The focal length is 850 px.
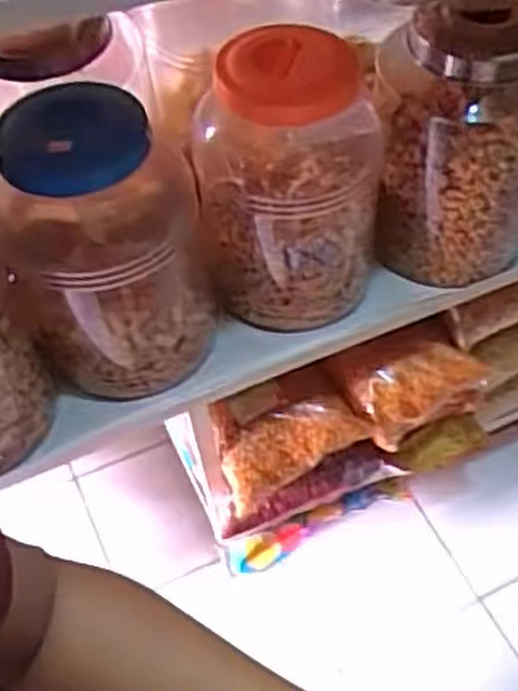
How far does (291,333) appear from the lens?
1209mm

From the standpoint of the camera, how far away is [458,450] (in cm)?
151.7

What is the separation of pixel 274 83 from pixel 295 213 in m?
0.187

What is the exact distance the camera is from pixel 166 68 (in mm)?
1198

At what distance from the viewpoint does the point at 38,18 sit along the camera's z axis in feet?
2.227

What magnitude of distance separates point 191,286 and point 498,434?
87.2 cm

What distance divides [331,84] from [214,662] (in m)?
0.713

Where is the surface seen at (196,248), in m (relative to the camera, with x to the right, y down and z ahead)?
(-0.081, -0.129, 1.144)

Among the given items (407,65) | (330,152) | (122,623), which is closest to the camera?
(122,623)

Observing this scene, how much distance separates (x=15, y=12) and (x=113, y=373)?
1.743 ft

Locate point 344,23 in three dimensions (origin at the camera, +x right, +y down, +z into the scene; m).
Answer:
(0.135, -0.501, 1.324)

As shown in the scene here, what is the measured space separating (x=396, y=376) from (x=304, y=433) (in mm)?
172

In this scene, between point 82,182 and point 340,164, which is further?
point 340,164

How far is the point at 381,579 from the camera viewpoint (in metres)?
1.616

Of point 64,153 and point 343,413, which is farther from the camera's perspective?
point 343,413

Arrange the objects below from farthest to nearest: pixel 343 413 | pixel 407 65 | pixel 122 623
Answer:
pixel 343 413 > pixel 407 65 > pixel 122 623

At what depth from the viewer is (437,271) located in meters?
1.240

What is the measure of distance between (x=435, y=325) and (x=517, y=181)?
0.919 feet

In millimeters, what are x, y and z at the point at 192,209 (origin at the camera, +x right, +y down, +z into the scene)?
(-85, -178, 1125)

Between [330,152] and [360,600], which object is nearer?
[330,152]

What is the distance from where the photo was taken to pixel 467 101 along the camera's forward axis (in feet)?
3.626

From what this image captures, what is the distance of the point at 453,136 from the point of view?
1.078 meters

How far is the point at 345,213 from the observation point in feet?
3.697
